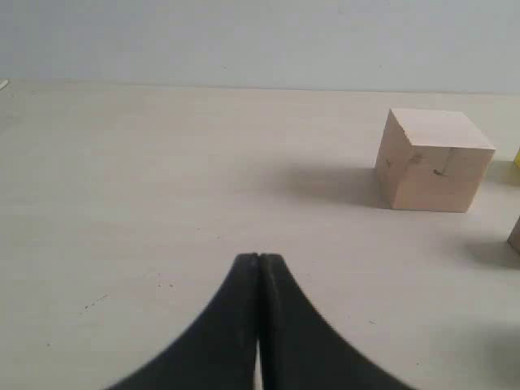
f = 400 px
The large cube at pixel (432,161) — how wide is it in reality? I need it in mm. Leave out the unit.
114
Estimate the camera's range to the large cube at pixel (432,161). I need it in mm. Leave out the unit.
386
